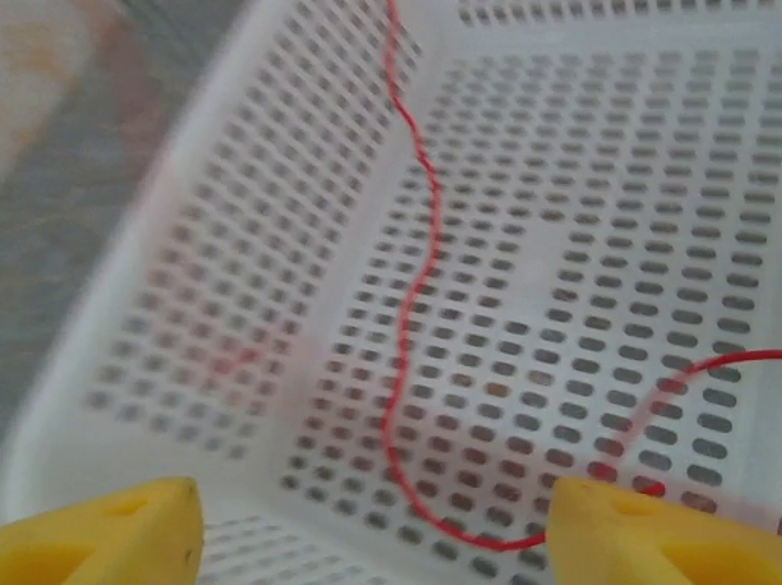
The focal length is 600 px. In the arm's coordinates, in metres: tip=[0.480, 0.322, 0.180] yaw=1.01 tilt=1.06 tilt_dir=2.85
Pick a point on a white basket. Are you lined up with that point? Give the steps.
White basket: at (629, 90)
Where the gripper would land if it went straight down: (552, 580)
Offset right in the image ≈ 0.070 m
Offset up in the image ≈ 0.210 m
Image right, in the arm's axes = (cos(yaw), sin(yaw)) = (cos(1.01), sin(1.01)) = (0.532, 0.847)
Image up, in the arm's axes = (-sin(yaw), cos(yaw)) = (-0.847, 0.532)
Move = offset right × image right + offset up × image up = 0.070 × (0.532, 0.847) + 0.210 × (-0.847, 0.532) = (-0.141, 0.171) m
Target = tip + move = (0.480, 0.322) + (-0.141, 0.171) = (0.339, 0.493) m
Length of the move = √((-0.141)² + 0.171²) = 0.222 m
Lined up (within 0.02 m)? 0.222 ≥ 0.02, so no
